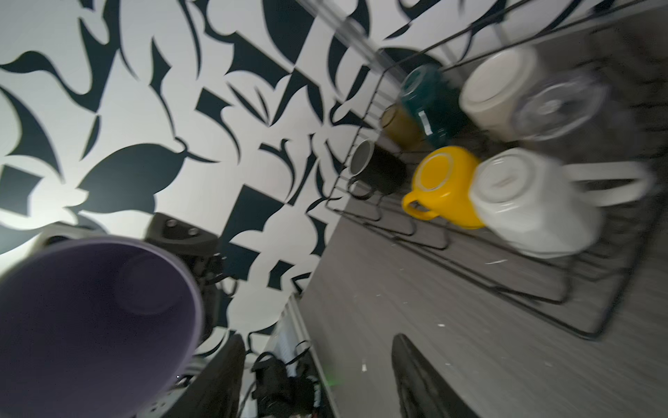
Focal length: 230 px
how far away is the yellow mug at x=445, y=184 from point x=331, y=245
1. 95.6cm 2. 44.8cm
2
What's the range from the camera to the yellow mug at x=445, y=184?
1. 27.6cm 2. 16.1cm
1
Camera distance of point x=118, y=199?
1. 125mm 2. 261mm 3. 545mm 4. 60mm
3
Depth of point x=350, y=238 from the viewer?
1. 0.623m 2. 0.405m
1
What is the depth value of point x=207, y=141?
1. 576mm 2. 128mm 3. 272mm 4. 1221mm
1
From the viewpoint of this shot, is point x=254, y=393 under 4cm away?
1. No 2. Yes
1
